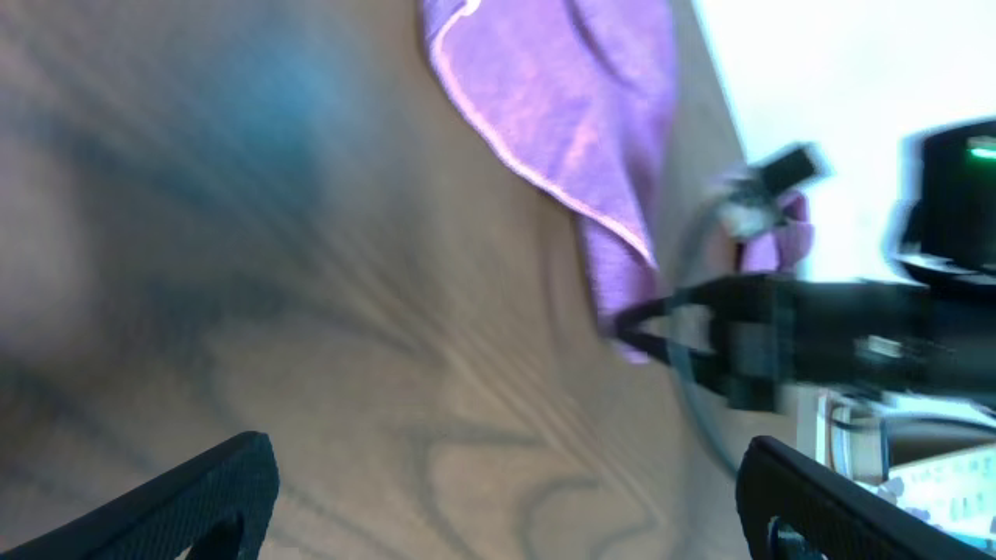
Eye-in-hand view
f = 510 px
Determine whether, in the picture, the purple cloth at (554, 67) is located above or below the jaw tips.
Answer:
above
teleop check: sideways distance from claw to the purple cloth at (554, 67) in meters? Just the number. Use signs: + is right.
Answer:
+0.03
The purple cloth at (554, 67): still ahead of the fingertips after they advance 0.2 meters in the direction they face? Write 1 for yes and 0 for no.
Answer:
1
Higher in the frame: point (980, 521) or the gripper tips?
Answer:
the gripper tips
